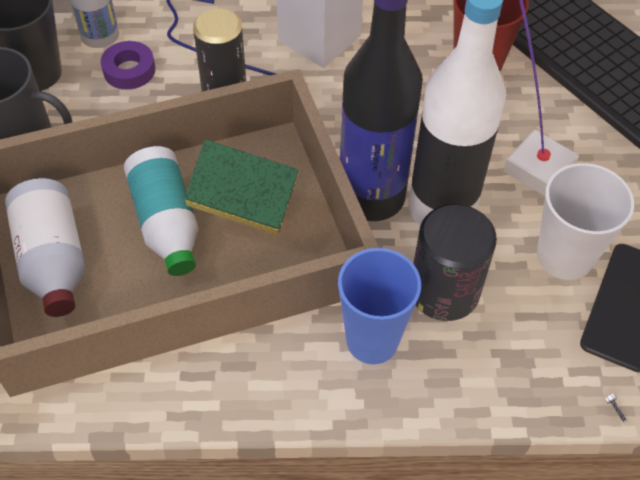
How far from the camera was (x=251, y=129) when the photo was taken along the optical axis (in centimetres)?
108.6

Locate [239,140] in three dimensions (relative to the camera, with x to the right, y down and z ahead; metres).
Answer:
(-0.094, -0.116, 1.082)

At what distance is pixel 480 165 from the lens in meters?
0.929

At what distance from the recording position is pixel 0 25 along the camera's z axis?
110.3 centimetres

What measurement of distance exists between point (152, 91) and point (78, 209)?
189mm

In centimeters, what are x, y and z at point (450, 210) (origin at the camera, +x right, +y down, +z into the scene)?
(12.6, -2.8, 89.8)

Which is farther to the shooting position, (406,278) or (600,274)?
(600,274)

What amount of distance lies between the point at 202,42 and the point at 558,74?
438mm

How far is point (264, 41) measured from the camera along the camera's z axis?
117.6 centimetres

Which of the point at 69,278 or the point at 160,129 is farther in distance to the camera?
the point at 160,129

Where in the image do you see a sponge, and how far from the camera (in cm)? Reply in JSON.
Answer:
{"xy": [241, 186], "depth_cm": 94.4}

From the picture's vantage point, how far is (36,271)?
91.5 cm

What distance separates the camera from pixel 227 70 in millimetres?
1029

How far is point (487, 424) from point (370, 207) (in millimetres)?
261

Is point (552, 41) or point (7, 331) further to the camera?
point (552, 41)

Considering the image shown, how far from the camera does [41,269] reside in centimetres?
91.4

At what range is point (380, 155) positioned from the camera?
929 mm

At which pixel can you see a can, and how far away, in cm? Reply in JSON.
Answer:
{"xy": [453, 260], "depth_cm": 86.7}

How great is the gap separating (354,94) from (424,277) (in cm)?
18.9
